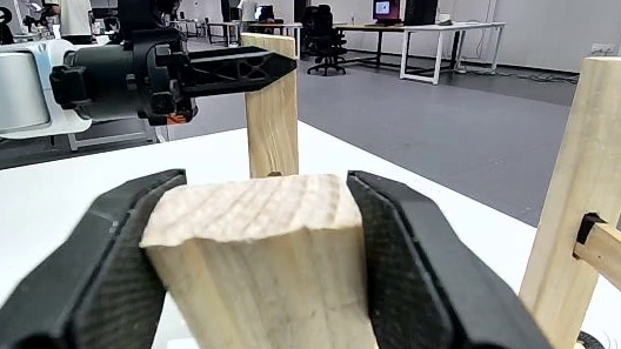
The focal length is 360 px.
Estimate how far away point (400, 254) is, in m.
0.064
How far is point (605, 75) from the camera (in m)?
0.172
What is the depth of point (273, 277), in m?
0.076
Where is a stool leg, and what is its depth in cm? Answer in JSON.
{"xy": [271, 275], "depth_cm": 7.5}
